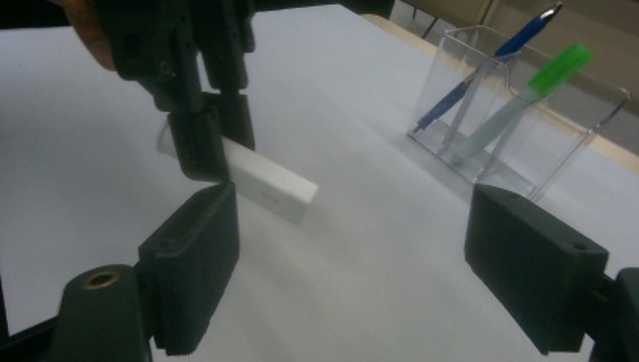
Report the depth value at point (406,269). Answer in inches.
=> 9
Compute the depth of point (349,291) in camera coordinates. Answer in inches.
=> 8
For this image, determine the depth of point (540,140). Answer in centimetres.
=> 24
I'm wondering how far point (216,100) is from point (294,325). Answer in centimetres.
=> 13
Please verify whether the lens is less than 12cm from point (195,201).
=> Yes
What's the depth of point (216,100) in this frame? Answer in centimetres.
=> 18
